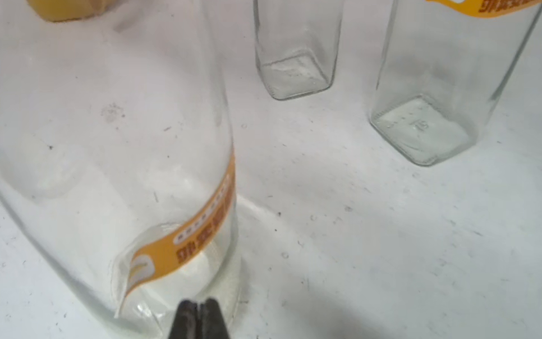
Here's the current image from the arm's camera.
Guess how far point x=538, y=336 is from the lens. around 21.3cm
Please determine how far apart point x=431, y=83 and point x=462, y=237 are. around 8.1cm
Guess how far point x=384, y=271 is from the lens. around 22.8cm
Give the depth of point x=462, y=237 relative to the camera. around 24.1cm
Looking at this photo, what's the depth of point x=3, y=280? around 21.3cm
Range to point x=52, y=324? around 20.2cm
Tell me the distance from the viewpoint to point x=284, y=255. around 23.0cm
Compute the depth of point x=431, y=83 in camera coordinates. around 22.1cm
